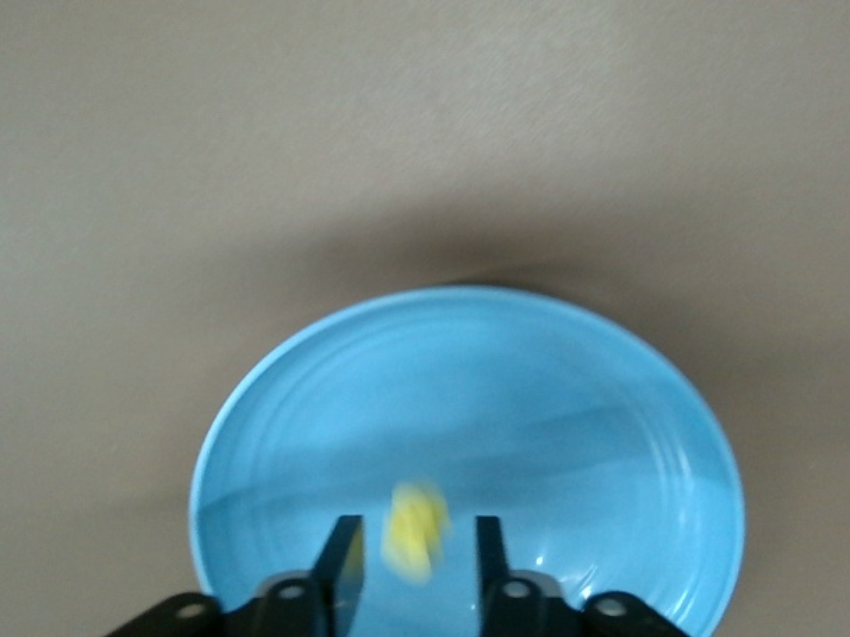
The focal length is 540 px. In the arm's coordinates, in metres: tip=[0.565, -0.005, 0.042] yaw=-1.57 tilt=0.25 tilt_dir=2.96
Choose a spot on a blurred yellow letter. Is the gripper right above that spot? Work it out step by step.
Blurred yellow letter: pixel (417, 531)
Where the gripper would land: (429, 468)
Error right in the picture ≈ -0.005 m
Error up in the picture ≈ -0.025 m
Picture right, in the arm's axes = (cos(yaw), sin(yaw)) = (cos(-1.57), sin(-1.57)) = (0.001, -1.000)
Picture up, in the arm's axes = (-sin(yaw), cos(yaw)) = (1.000, 0.001)
Move = error right × picture right + error up × picture up = -0.005 × (0.001, -1.000) + (-0.025) × (1.000, 0.001) = (-0.025, 0.005) m
Goal = tip + move = (0.565, -0.005) + (-0.025, 0.005) = (0.540, 0.000) m
Distance to move = √((-0.025)² + 0.005²) = 0.025 m
Lined up (within 0.02 m)? 0.025 ≥ 0.02, so no
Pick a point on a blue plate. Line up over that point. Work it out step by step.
Blue plate: pixel (559, 405)
Where the gripper would land: (429, 468)
Error right in the picture ≈ 0.047 m
Error up in the picture ≈ 0.026 m
Picture right, in the arm's axes = (cos(yaw), sin(yaw)) = (cos(-1.57), sin(-1.57)) = (0.001, -1.000)
Picture up, in the arm's axes = (-sin(yaw), cos(yaw)) = (1.000, 0.001)
Move = error right × picture right + error up × picture up = 0.047 × (0.001, -1.000) + 0.026 × (1.000, 0.001) = (0.026, -0.047) m
Goal = tip + move = (0.565, -0.005) + (0.026, -0.047) = (0.591, -0.052) m
Distance to move = √(0.026² + (-0.047)²) = 0.054 m
Lined up before moving (within 0.02 m)? 0.054 ≥ 0.02, so no
